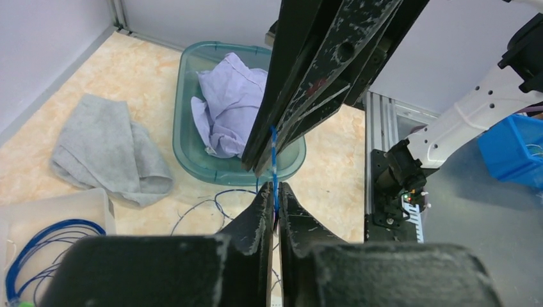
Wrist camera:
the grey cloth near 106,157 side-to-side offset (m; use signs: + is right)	-0.298
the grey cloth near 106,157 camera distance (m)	0.483
